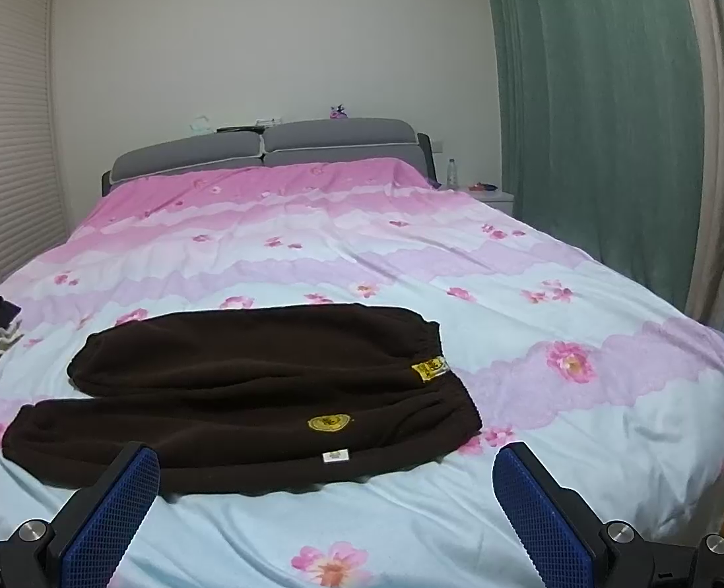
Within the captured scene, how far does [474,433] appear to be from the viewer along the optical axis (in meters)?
0.423

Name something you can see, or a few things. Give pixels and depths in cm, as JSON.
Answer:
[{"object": "grey headboard", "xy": [264, 147], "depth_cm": 214.9}]

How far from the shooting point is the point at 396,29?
221.8 centimetres

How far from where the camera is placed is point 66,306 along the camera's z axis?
2.419ft

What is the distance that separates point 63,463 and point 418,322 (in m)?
0.482

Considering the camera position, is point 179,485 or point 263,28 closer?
point 179,485

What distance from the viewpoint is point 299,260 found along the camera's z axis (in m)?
0.846

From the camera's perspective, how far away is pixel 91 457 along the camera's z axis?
33.3 centimetres

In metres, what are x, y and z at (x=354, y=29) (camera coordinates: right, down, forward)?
(-0.011, -1.693, 2.193)

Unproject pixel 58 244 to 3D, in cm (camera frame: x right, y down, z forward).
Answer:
(-192.6, -36.1, 205.9)

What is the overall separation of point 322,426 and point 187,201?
146.0cm

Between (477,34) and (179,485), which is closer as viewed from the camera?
(179,485)

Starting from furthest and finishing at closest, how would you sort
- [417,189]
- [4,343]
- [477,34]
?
1. [477,34]
2. [417,189]
3. [4,343]

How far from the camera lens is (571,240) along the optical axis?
1.953 metres

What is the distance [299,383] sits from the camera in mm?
475

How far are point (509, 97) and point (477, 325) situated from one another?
7.400 feet

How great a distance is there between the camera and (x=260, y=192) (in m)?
1.617

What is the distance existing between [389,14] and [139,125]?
174.1 cm
